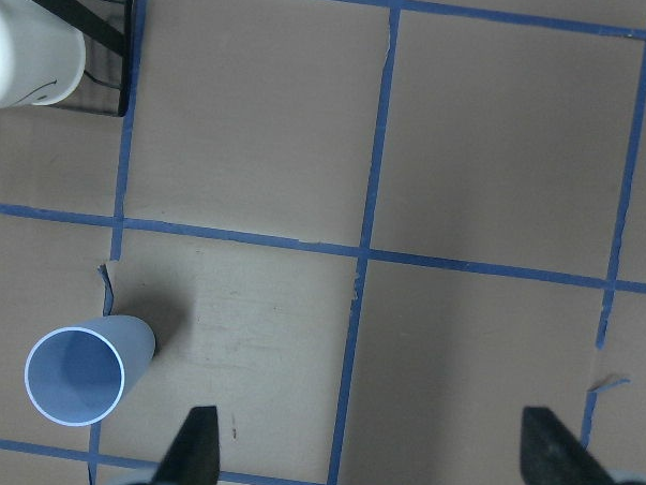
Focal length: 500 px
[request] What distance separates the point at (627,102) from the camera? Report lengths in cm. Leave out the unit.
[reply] 46.8
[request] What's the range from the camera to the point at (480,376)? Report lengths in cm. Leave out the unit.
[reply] 48.7
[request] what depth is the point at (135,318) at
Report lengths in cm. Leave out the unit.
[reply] 48.5
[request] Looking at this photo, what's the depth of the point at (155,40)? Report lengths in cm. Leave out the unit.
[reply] 47.5
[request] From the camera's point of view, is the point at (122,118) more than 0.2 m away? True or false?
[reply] True.
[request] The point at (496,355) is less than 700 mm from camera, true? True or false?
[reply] True.
